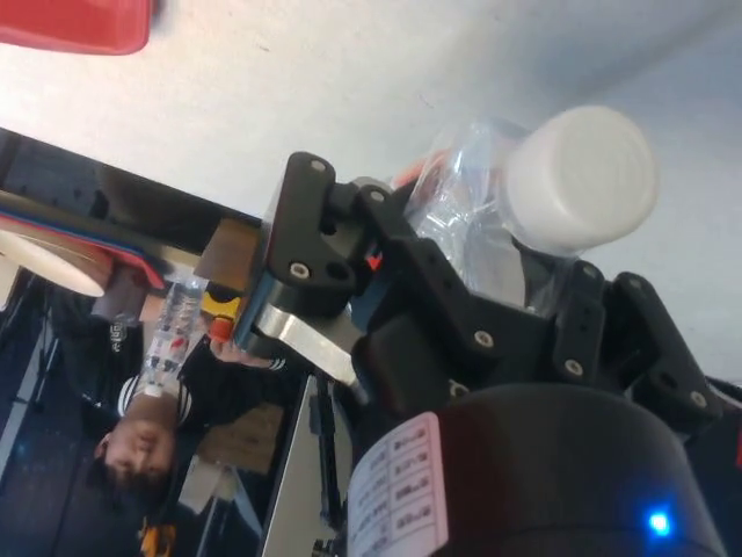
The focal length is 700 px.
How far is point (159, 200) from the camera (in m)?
1.333
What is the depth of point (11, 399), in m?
4.013
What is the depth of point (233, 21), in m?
0.340
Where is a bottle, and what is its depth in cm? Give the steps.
Location: (166, 354)
Endpoints: (155, 330), (189, 342)
Size in pixels = sqrt((189 - 155)**2 + (342 - 330)**2) = 36 px
Physical size ~ 6.8 cm
Distance = focal length * physical size / size in pixels = 700 * 6.8 / 36 = 132.2 cm
